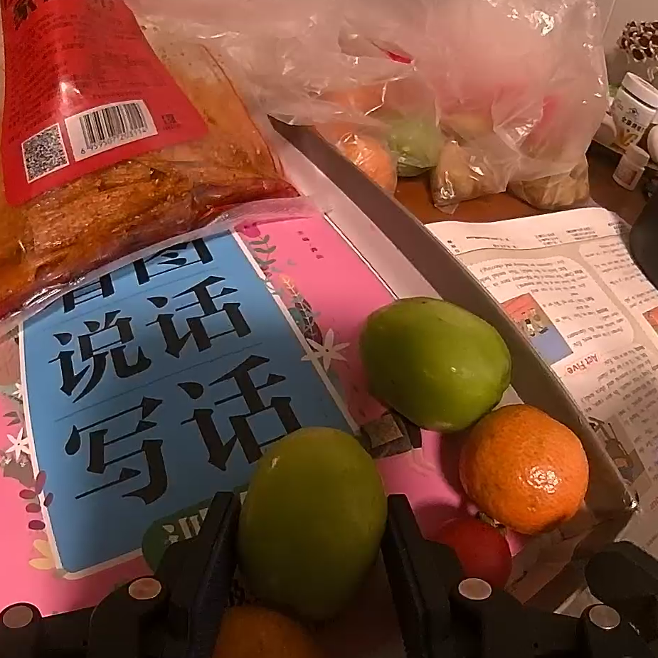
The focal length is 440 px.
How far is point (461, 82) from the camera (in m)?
0.195
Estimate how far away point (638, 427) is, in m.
0.173
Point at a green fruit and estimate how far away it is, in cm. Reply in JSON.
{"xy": [314, 516], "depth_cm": 9.7}
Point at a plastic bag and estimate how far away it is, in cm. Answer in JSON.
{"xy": [100, 141], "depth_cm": 14.5}
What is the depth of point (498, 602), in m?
0.071
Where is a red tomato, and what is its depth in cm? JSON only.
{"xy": [479, 545], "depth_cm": 10.9}
